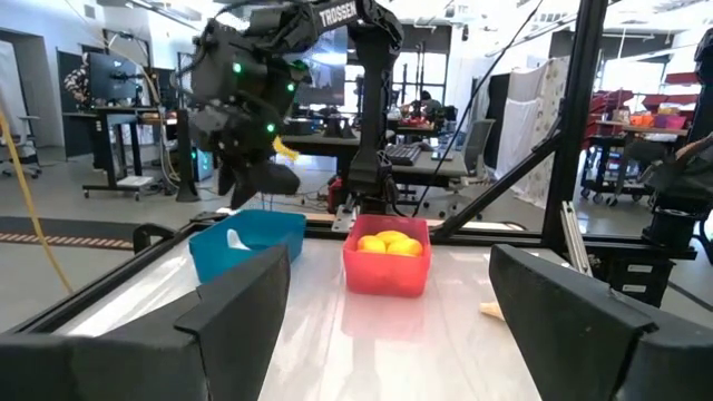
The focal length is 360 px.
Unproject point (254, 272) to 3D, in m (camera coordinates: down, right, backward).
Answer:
(0.016, -0.025, -0.085)

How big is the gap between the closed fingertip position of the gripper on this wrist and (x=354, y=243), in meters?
0.485

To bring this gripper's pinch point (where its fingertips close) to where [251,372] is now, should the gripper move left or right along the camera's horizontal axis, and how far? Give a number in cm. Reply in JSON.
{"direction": "left", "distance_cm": 3.4}

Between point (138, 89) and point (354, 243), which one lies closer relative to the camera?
point (354, 243)

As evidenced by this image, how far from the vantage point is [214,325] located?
63mm

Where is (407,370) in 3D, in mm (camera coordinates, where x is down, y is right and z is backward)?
(171, 49, -371)

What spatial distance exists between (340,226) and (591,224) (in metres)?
3.246

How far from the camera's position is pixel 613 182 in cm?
415.8

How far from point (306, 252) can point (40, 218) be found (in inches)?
134.74

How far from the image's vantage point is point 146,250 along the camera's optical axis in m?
0.599

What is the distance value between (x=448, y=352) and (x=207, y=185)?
156.76 inches

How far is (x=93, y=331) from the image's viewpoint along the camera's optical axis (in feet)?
1.340

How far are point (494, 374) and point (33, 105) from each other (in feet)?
20.211

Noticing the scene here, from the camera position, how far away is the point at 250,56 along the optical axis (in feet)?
1.318

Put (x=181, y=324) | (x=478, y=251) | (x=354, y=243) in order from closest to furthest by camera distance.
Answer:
(x=181, y=324)
(x=354, y=243)
(x=478, y=251)

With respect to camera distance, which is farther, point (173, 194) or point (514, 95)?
point (514, 95)

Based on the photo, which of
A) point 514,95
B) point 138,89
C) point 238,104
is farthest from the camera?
point 514,95

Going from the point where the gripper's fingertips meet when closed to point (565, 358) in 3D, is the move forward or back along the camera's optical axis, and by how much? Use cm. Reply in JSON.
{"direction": "back", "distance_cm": 3.4}

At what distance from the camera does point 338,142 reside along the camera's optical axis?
1255 millimetres

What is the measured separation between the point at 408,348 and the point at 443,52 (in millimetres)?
4832

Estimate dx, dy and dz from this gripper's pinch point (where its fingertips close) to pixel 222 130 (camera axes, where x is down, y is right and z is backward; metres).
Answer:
(-0.102, -0.166, -0.299)

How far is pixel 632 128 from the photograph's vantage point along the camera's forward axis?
385.8cm

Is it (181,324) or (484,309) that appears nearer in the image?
(181,324)

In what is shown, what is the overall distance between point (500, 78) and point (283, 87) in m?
4.744

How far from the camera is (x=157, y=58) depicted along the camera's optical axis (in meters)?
4.559

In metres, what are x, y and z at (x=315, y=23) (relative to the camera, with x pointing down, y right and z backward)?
(-0.241, -0.058, -0.481)

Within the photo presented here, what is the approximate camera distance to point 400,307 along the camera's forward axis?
1.596ft
